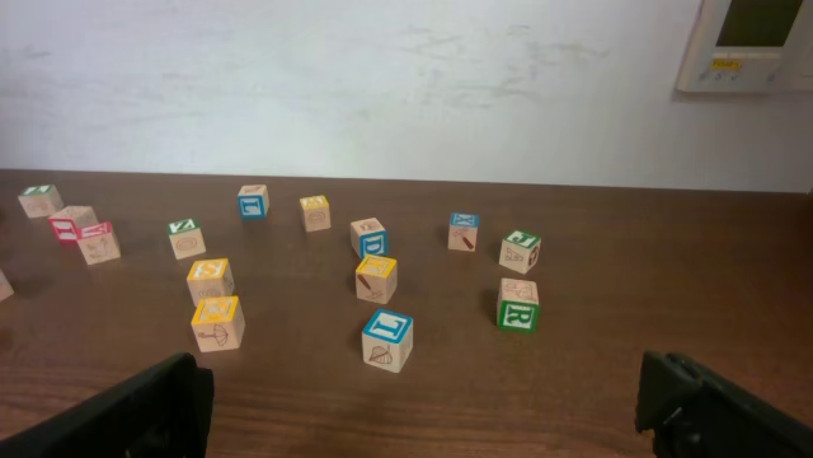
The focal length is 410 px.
[INFO] the wooden cube at [219, 322] left/right from fingers: 14 centimeters to the left.
[INFO] fingertip-to-green-faced cube at [517, 300] lateral offset: 9 centimeters to the right.
[INFO] remaining fingertip advance to the wooden cube at [219, 322]: 18 centimeters.
[INFO] range to the green-faced cube at [517, 300]: 34 centimeters.
